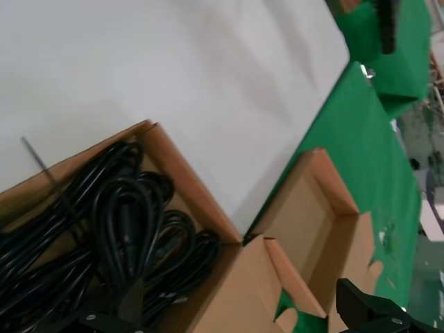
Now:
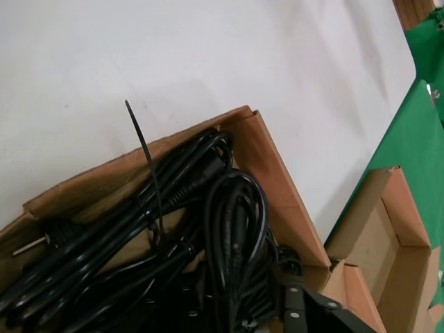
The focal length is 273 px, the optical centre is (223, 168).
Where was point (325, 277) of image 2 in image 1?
[236, 252]
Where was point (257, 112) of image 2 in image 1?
[157, 123]
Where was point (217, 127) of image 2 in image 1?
[131, 138]
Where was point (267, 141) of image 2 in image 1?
[168, 146]
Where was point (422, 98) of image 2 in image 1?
[356, 79]
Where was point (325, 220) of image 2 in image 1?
[252, 203]
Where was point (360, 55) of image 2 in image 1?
[283, 49]
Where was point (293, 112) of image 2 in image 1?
[211, 113]
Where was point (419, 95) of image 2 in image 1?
[352, 77]
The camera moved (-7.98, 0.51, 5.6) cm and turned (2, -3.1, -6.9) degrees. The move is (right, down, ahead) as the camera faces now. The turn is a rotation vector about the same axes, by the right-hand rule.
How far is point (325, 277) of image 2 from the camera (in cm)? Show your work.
In image 1: (236, 252)
Lens distortion: small
Without the rotation = (236, 252) rotated by (-2, 3.1, 6.9) degrees = (240, 265)
Disparity in x = 240 − 325 = -85 px
Pixels from centre = 240 − 223 = 17 px
Depth = (focal length × move right − pixels from centre × move ahead) ÷ disparity = (273 × (-7.98) − 17 × 5.6) ÷ (-85) = (-2178.54 − 95.2) ÷ (-85) = -2273.74 ÷ (-85) = 26.7 cm
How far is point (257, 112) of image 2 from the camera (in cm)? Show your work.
In image 1: (157, 123)
Lens distortion: small
Without the rotation = (157, 123) rotated by (-2, 3.1, 6.9) degrees = (178, 127)
Disparity in x = 178 − 257 = -79 px
Pixels from centre = 178 − 223 = -45 px
Depth = (focal length × move right − pixels from centre × move ahead) ÷ disparity = (273 × (-7.98) − (-45) × 5.6) ÷ (-79) = (-2178.54 − (-252)) ÷ (-79) = -1926.54 ÷ (-79) = 24.4 cm
